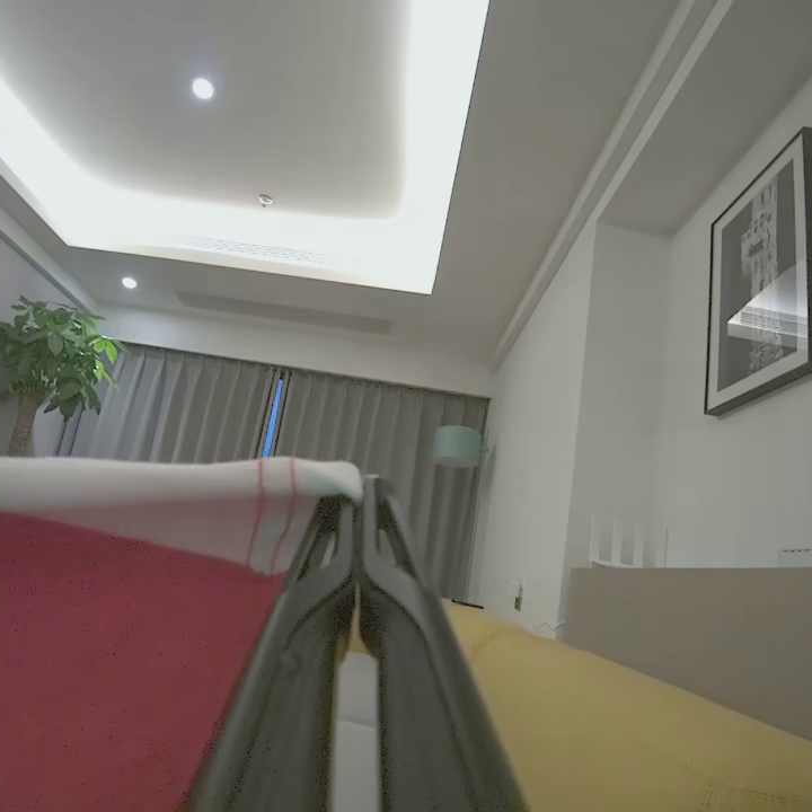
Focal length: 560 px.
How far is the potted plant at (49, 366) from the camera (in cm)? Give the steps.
True span ≈ 74.7 cm
Edges: (18, 301), (72, 414)
Span in pixels = √((72 - 18)² + (414 - 301)²) = 125 px
Distance from the camera = focal length × true span / span in pixels = 560 × 74.7 / 125 = 334.7 cm
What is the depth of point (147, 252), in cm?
316.5
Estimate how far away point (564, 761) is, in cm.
72.5
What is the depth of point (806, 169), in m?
1.268
